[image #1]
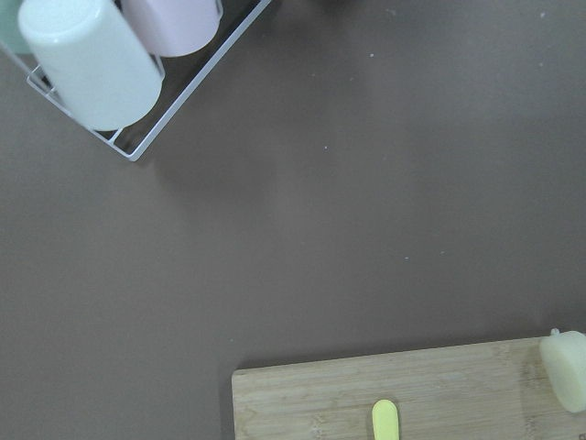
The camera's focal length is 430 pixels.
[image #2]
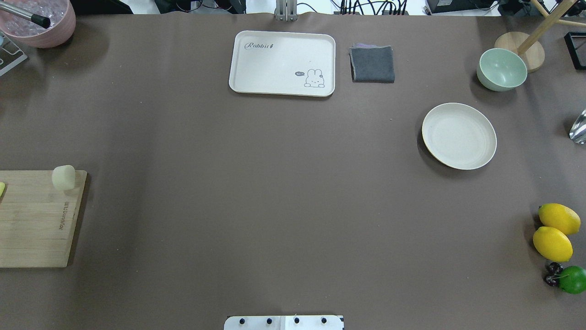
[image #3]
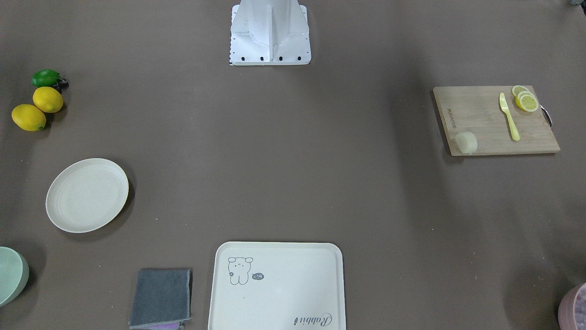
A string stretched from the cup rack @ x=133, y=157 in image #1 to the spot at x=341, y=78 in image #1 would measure 8.7 in.
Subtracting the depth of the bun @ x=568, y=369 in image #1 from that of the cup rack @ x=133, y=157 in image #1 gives 2.5 in.
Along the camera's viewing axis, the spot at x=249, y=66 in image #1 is 17.2 in out.
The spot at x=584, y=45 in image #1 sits 18.1 in from the camera.
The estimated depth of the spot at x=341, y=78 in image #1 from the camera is 17.3 in.
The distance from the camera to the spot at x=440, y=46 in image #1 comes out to 17.8 in.
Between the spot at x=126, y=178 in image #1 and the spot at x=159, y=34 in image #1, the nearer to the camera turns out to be the spot at x=159, y=34 in image #1.
